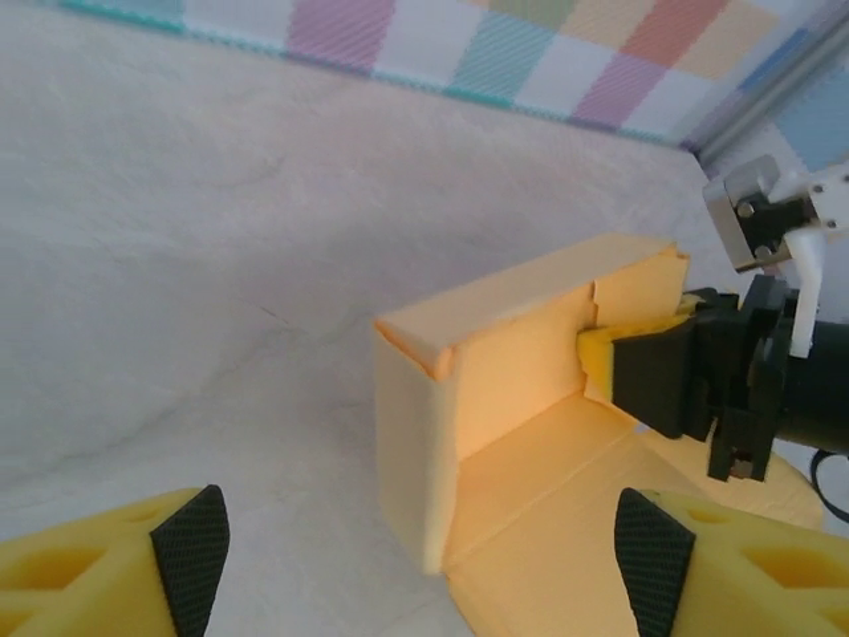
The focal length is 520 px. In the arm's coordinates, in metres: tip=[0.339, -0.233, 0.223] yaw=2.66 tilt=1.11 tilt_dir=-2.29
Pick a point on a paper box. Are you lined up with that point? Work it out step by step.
Paper box: pixel (506, 467)
Going straight down, the gripper lands at: (240, 616)
Offset right in the image ≈ 0.105 m
Offset up in the image ≈ 0.062 m
Image right, in the arm's axes = (cos(yaw), sin(yaw)) = (cos(2.66), sin(2.66)) = (-0.886, 0.463)
Image up, in the arm's axes = (-sin(yaw), cos(yaw)) = (-0.463, -0.886)
Move = offset right · image right + offset up · image up = 0.105 · (-0.886, 0.463) + 0.062 · (-0.463, -0.886) = (-0.122, -0.006) m
New position = tip + move = (0.339, -0.233) + (-0.122, -0.006) = (0.217, -0.239) m
Distance to move = √((-0.122)² + (-0.006)²) = 0.122 m
Lined up (within 0.02 m)? 0.122 ≥ 0.02, so no
